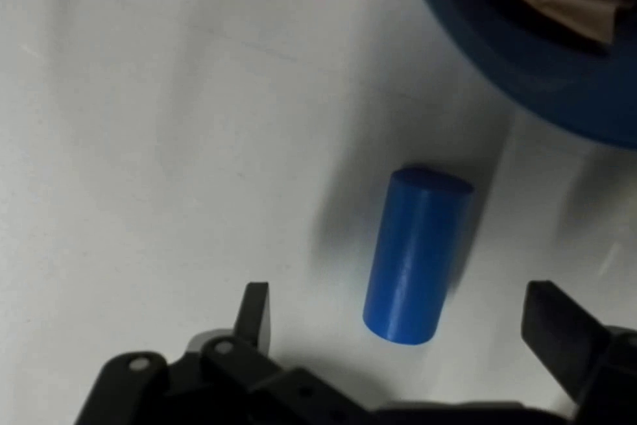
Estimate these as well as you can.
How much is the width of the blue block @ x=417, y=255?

Around 0.029 m

